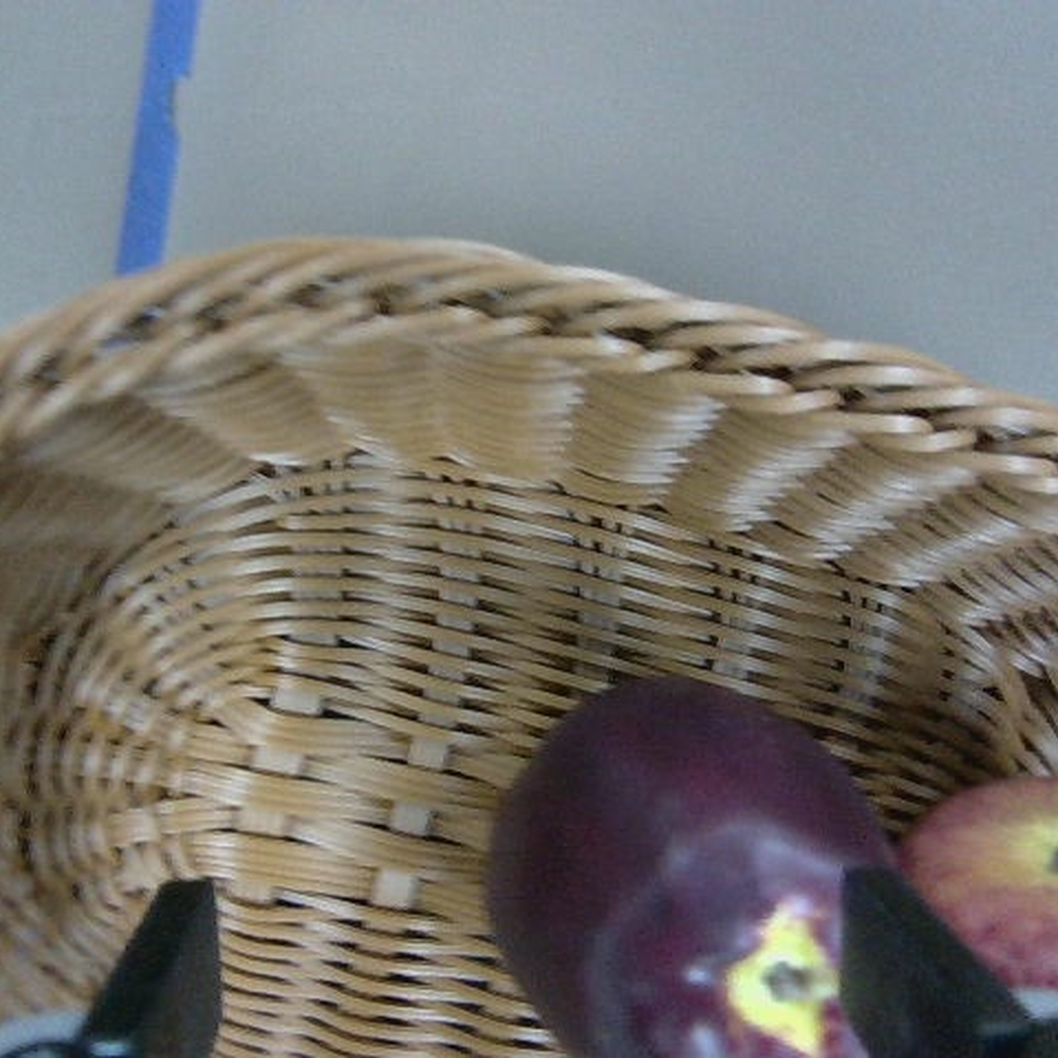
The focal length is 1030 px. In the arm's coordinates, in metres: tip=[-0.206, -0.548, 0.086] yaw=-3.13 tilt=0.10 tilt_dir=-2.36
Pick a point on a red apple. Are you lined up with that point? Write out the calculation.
Red apple: at (679, 832)
Where the gripper would land: (491, 812)
Gap right in the picture: about 0.028 m
Gap up in the picture: about 0.006 m
Picture right, in the arm's axes = (cos(yaw), sin(yaw)) = (cos(-3.13), sin(-3.13)) = (-1.000, -0.012)
Picture up, in the arm's axes = (-sin(yaw), cos(yaw)) = (0.012, -1.000)
Move = gap right * picture right + gap up * picture up = 0.028 * (-1.000, -0.012) + 0.006 * (0.012, -1.000) = (-0.028, -0.006) m
Target = tip + move = (-0.206, -0.548) + (-0.028, -0.006) = (-0.234, -0.554) m
Distance to move = sqrt((-0.028)^2 + (-0.006)^2) = 0.029 m
Lined up (within 0.02 m)? 0.029 >= 0.02, so no
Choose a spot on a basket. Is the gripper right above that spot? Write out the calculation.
Basket: at (225, 574)
Where the gripper would land: (491, 812)
Gap right in the picture: about -0.054 m
Gap up in the picture: about 0.048 m
Picture right, in the arm's axes = (cos(yaw), sin(yaw)) = (cos(-3.13), sin(-3.13)) = (-1.000, -0.012)
Picture up, in the arm's axes = (-sin(yaw), cos(yaw)) = (0.012, -1.000)
Move = gap right * picture right + gap up * picture up = -0.054 * (-1.000, -0.012) + 0.048 * (0.012, -1.000) = (0.055, -0.047) m
Target = tip + move = (-0.206, -0.548) + (0.055, -0.047) = (-0.151, -0.595) m
Distance to move = sqrt(0.055^2 + (-0.047)^2) = 0.072 m
Lined up (within 0.02 m)? 0.072 >= 0.02, so no
